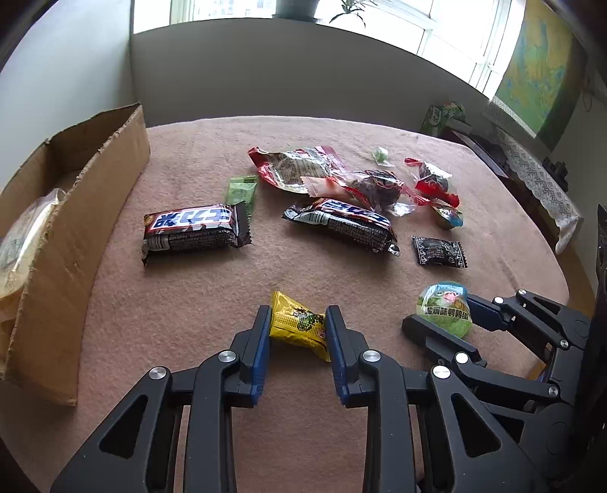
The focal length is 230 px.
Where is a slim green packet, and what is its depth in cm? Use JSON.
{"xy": [240, 191], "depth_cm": 18.1}
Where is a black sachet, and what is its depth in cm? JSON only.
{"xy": [437, 251], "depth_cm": 16.7}
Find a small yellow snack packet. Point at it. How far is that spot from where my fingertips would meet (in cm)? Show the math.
Where the fingertips would meet: pixel (298, 312), depth ~ 13.1 cm
Small yellow snack packet: pixel (299, 328), depth ~ 11.2 cm
Ahead = object depth - fingertip depth = 11.2 - 13.1 = -1.9 cm
Right of the fingertips ~ 0.0 cm
Down from the fingertips ~ 0.3 cm
Straight-line distance = sqrt(ahead**2 + right**2 + down**2) = sqrt((-1.9)**2 + 0.0**2 + 0.3**2) = 1.9 cm
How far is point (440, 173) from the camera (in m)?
0.213
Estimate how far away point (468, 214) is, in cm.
23.2
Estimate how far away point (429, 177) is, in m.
0.206
